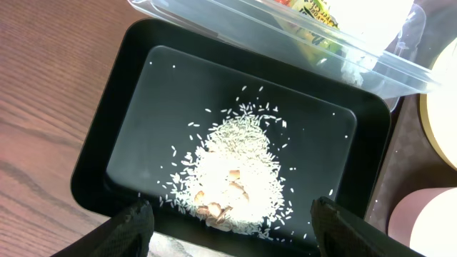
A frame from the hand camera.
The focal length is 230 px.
**Tell me the gap between the fingertips and the shallow black tray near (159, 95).**
19 centimetres.

